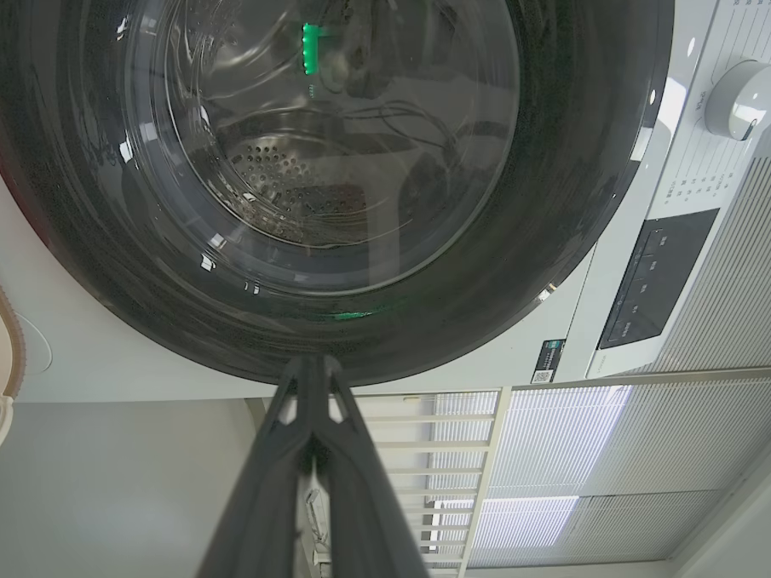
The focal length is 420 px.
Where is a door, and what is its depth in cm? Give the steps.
Position in the image: (35, 194)
Edge pixels: (11, 191), (625, 191)
Apparent span = 625 - 11 = 614 px
Actual span: about 47.3 cm
Depth = focal length * actual span / apparent span = 420 * 47.3 / 614 = 32.4 cm
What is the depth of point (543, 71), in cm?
29.6
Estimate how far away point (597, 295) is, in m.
0.419
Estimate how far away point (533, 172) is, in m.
0.326
